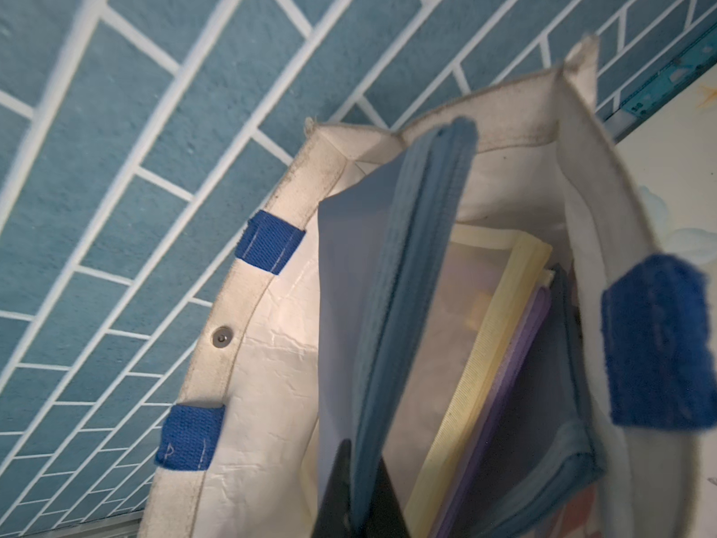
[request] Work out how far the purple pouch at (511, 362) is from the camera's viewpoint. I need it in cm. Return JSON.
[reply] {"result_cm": 15.6}
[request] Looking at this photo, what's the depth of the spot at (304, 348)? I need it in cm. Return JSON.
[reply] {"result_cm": 26.5}
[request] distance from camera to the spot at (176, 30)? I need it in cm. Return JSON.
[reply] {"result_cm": 15.1}
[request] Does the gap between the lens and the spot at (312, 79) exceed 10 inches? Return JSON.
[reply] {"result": false}
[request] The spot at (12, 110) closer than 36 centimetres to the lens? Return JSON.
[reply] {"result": true}
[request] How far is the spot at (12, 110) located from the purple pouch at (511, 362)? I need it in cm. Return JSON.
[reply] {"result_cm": 27.5}
